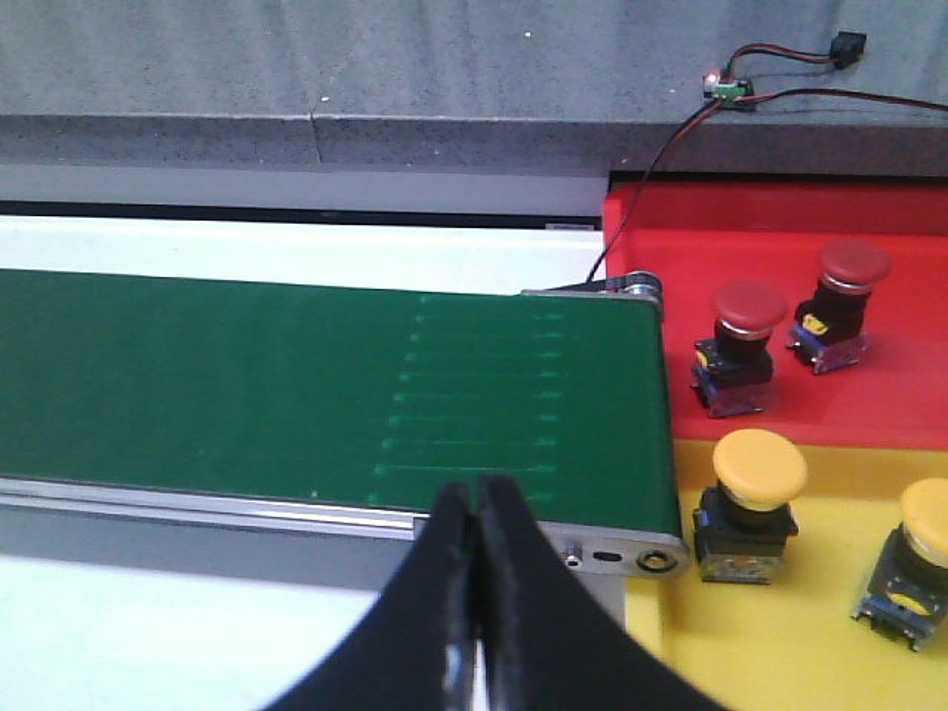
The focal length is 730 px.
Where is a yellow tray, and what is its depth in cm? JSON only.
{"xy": [781, 645], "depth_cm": 33.1}
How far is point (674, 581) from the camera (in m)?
0.356
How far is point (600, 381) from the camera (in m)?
0.363
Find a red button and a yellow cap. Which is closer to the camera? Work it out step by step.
Red button: at (748, 304), depth ≈ 38.7 cm
Yellow cap: at (762, 467), depth ≈ 31.0 cm
Depths: 31.0 < 38.7
Closer to the camera: yellow cap
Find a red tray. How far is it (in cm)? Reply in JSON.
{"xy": [702, 236], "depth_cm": 56.9}
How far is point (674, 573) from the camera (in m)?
0.305
